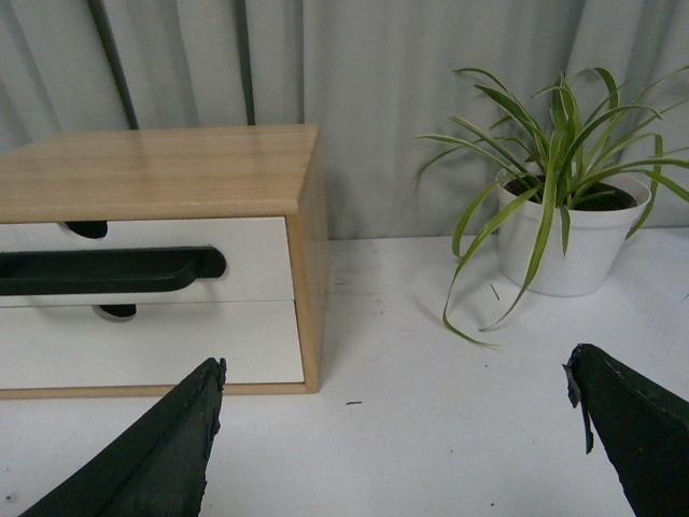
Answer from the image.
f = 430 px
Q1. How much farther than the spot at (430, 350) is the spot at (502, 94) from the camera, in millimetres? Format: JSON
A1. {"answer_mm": 89}

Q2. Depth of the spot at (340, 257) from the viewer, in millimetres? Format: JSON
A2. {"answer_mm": 656}

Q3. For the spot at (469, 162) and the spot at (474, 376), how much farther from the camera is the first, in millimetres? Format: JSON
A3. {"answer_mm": 183}

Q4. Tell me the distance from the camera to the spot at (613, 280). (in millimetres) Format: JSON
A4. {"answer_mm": 577}

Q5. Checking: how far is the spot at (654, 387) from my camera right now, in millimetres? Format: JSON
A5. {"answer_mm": 81}

